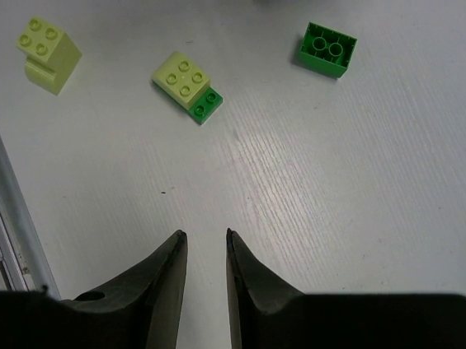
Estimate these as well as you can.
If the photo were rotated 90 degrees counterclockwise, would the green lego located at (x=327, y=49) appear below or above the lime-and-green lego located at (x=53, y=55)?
Above.
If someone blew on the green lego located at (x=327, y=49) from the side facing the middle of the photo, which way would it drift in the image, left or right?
Right.
